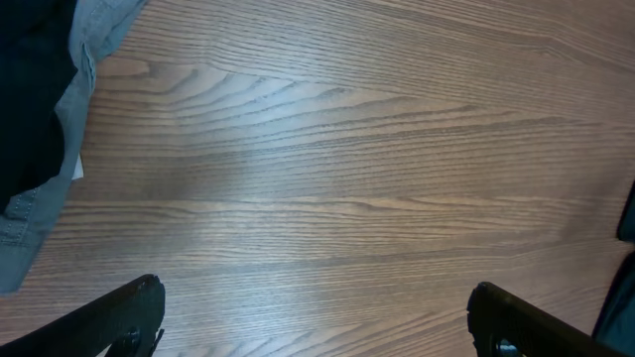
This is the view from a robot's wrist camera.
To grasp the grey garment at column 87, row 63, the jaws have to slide left.
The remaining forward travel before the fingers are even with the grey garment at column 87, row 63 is 16 centimeters.
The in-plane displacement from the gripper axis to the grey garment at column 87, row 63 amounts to 16 centimeters to the left and 5 centimeters up.
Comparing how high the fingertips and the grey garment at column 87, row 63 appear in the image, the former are lower.
